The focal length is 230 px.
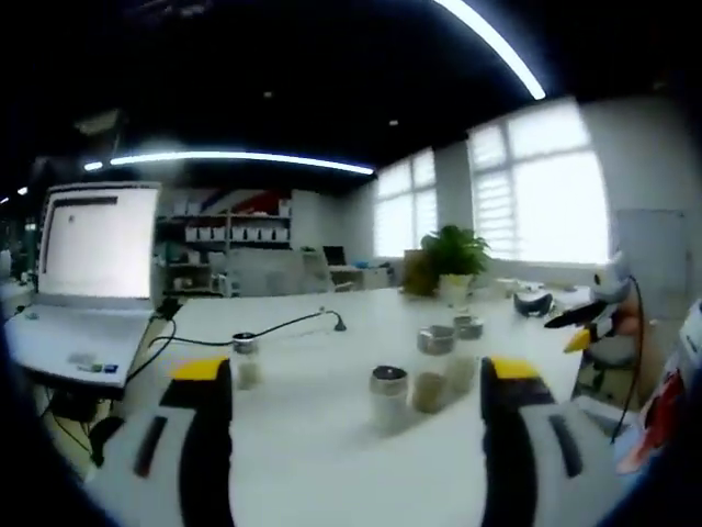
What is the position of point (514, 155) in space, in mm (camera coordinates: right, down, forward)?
(1867, -1239, 2019)

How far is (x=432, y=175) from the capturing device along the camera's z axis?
3.308 m

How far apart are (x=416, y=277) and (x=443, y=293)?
20.3 cm

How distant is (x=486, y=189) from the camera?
8.045 ft

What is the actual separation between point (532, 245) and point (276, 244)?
15.867 feet

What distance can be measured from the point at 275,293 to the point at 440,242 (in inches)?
42.54

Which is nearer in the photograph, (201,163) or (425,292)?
(425,292)

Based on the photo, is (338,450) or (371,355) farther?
(371,355)

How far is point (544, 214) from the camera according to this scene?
5.867 feet

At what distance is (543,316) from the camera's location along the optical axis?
655mm

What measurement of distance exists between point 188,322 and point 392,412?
695mm

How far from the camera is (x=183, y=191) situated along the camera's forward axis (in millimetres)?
3987

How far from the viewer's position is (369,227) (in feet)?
16.349

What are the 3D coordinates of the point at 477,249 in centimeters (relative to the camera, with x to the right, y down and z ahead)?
(58.3, -5.1, 99.6)

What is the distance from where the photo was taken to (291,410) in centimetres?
27.6

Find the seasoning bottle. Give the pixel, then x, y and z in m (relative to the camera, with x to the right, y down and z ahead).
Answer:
(388, 397), at (0.037, 0.158, 0.228)

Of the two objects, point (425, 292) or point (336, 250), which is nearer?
point (425, 292)

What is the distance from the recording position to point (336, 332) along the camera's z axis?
643 mm
